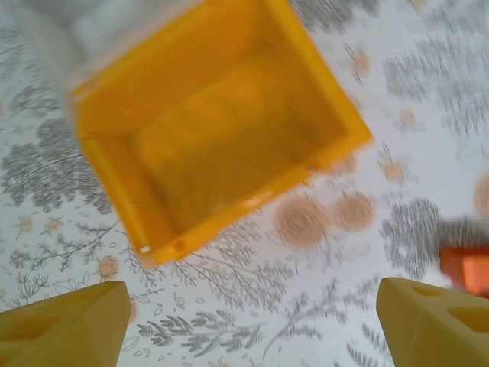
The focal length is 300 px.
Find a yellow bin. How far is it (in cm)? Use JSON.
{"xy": [221, 122], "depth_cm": 24.6}
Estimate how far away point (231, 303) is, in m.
0.246
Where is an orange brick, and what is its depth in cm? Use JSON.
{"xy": [467, 269], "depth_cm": 18.8}
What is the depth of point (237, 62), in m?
0.237
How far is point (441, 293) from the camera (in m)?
0.077
